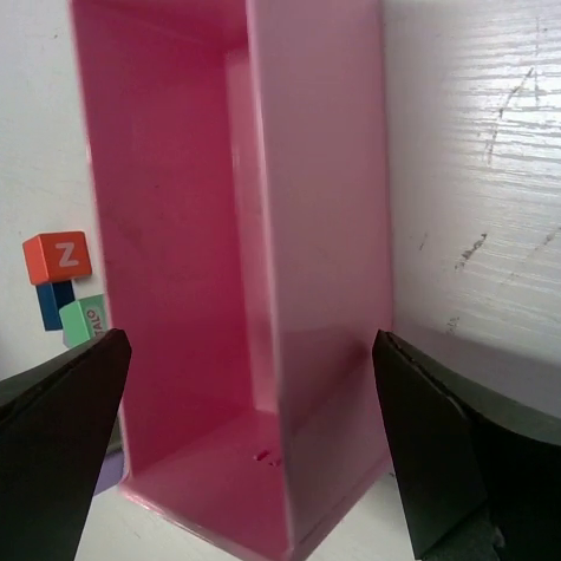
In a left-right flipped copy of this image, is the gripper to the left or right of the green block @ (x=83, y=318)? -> Left
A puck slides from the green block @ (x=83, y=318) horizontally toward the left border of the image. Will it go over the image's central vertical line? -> No
